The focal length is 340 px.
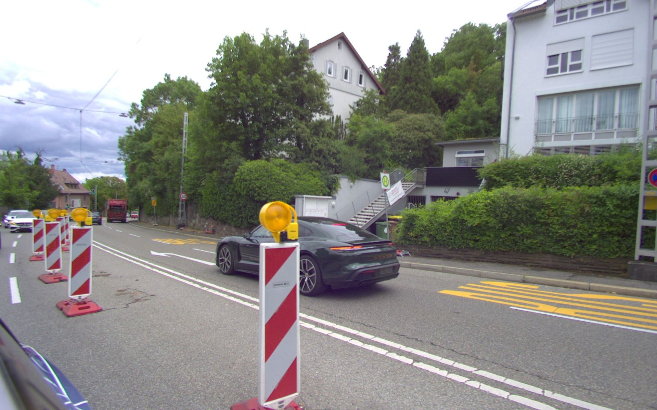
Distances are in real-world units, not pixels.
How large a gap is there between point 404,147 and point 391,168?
193 centimetres

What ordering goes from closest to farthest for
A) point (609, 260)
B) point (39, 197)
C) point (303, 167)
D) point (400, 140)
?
point (609, 260) → point (303, 167) → point (400, 140) → point (39, 197)

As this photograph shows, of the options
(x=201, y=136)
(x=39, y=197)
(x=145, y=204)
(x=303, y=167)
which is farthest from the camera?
(x=39, y=197)

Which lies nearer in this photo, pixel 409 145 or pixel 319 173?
pixel 319 173

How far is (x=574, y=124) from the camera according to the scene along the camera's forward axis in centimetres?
1871

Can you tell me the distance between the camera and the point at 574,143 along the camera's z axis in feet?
60.5

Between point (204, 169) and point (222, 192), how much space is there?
9785mm

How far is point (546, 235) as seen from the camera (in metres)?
9.16

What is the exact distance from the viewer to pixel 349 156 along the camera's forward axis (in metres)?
20.1

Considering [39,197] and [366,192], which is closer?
[366,192]

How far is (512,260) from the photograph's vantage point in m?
9.68

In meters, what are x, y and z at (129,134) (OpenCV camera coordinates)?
(-28.79, -10.02, 50.59)

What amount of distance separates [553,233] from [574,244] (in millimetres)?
531

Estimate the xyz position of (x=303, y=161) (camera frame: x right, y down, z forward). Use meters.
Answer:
(-1.20, -2.41, 19.98)

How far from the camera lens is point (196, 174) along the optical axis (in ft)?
83.1

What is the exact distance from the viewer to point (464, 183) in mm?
20238

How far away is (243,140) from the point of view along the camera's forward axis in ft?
72.0

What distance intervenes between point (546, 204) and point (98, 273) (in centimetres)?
1153

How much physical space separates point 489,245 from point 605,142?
42.5 ft

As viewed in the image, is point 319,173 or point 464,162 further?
point 464,162

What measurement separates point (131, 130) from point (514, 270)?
179ft

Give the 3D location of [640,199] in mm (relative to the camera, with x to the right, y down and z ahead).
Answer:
(7338, -103, 7906)

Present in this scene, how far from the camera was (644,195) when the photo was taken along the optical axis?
25.4ft
